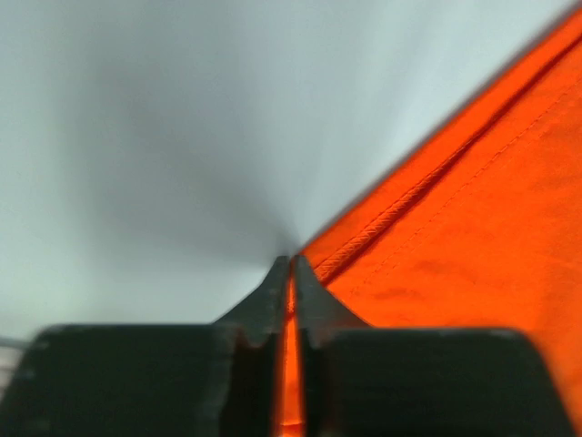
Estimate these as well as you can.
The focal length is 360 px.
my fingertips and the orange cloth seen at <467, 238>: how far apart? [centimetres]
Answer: The gap is 7.9 cm.
